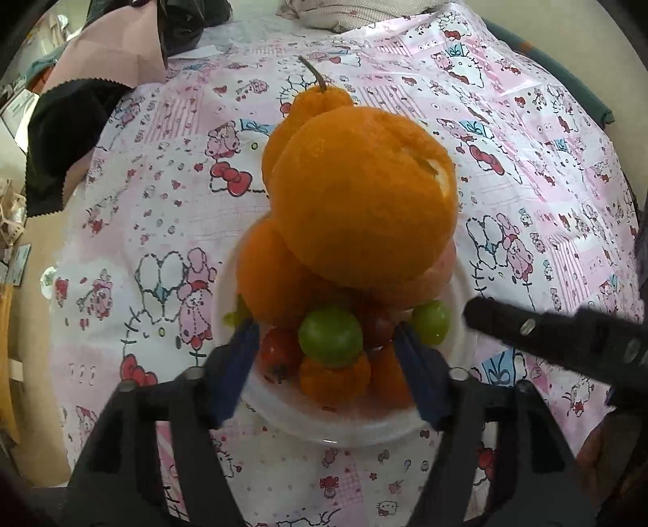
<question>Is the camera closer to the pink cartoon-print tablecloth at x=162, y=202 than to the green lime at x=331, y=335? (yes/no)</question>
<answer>No.</answer>
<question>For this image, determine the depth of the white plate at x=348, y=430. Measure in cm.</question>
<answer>12.8 cm.</answer>
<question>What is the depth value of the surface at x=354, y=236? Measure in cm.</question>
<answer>7.7 cm.</answer>
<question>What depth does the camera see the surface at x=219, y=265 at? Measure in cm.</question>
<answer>19.1 cm.</answer>
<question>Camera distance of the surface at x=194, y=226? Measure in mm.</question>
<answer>203 mm.</answer>
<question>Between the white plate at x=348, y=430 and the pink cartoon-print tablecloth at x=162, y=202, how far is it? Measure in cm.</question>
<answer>25.6 cm.</answer>
